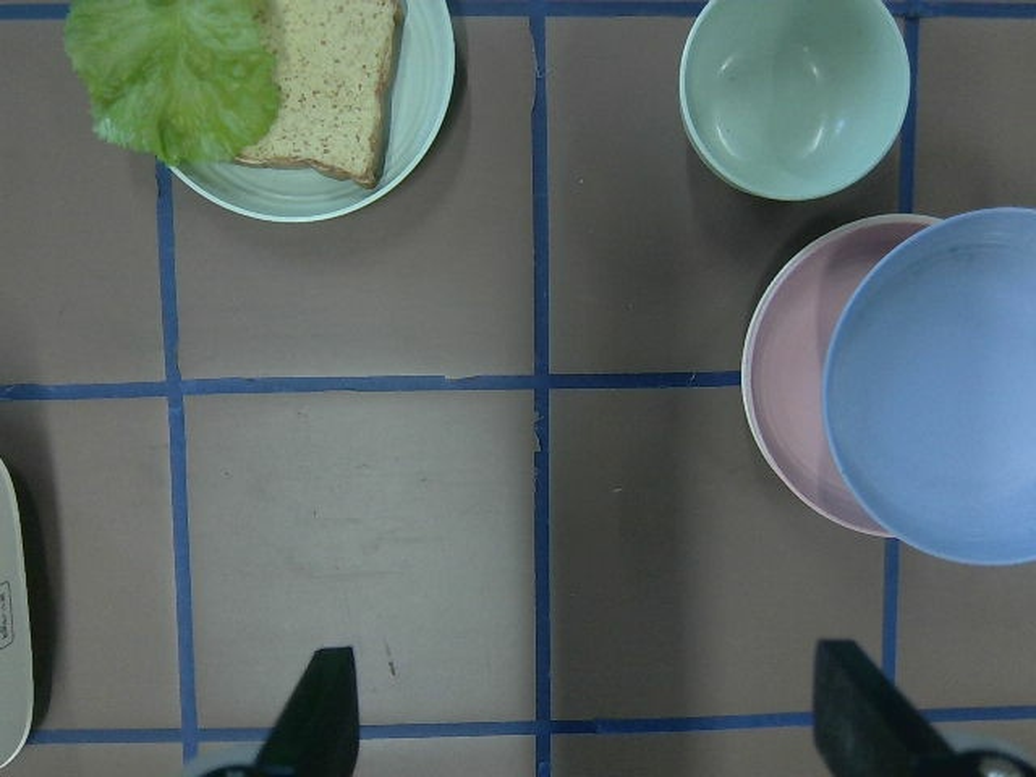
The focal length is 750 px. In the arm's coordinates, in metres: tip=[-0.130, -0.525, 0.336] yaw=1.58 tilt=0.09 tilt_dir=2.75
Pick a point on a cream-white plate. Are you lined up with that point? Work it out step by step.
Cream-white plate: pixel (271, 195)
Spot straight below the gripper: (528, 460)
Error right in the picture ~ -0.161 m
Error up in the picture ~ 0.174 m
Picture right, in the arm's axes = (cos(yaw), sin(yaw)) = (cos(1.58), sin(1.58)) = (-0.009, 1.000)
Picture up, in the arm's axes = (-sin(yaw), cos(yaw)) = (-1.000, -0.009)
Move = error right * picture right + error up * picture up = -0.161 * (-0.009, 1.000) + 0.174 * (-1.000, -0.009) = (-0.173, -0.163) m
Target = tip + move = (-0.130, -0.525) + (-0.173, -0.163) = (-0.303, -0.688) m
Distance to move = sqrt((-0.173)**2 + (-0.163)**2) = 0.238 m
Lined up (within 0.02 m)? 0.238 >= 0.02, so no
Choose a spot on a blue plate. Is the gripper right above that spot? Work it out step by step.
Blue plate: pixel (929, 371)
Spot straight below the gripper: (528, 460)
Error right in the picture ~ 0.269 m
Error up in the picture ~ 0.056 m
Picture right, in the arm's axes = (cos(yaw), sin(yaw)) = (cos(1.58), sin(1.58)) = (-0.009, 1.000)
Picture up, in the arm's axes = (-sin(yaw), cos(yaw)) = (-1.000, -0.009)
Move = error right * picture right + error up * picture up = 0.269 * (-0.009, 1.000) + 0.056 * (-1.000, -0.009) = (-0.058, 0.268) m
Target = tip + move = (-0.130, -0.525) + (-0.058, 0.268) = (-0.188, -0.257) m
Distance to move = sqrt((-0.058)**2 + 0.268**2) = 0.274 m
Lined up (within 0.02 m)? 0.274 >= 0.02, so no
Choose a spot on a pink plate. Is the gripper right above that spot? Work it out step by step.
Pink plate: pixel (806, 295)
Spot straight below the gripper: (528, 460)
Error right in the picture ~ 0.184 m
Error up in the picture ~ 0.106 m
Picture right, in the arm's axes = (cos(yaw), sin(yaw)) = (cos(1.58), sin(1.58)) = (-0.009, 1.000)
Picture up, in the arm's axes = (-sin(yaw), cos(yaw)) = (-1.000, -0.009)
Move = error right * picture right + error up * picture up = 0.184 * (-0.009, 1.000) + 0.106 * (-1.000, -0.009) = (-0.108, 0.183) m
Target = tip + move = (-0.130, -0.525) + (-0.108, 0.183) = (-0.238, -0.342) m
Distance to move = sqrt((-0.108)**2 + 0.183**2) = 0.212 m
Lined up (within 0.02 m)? 0.212 >= 0.02, so no
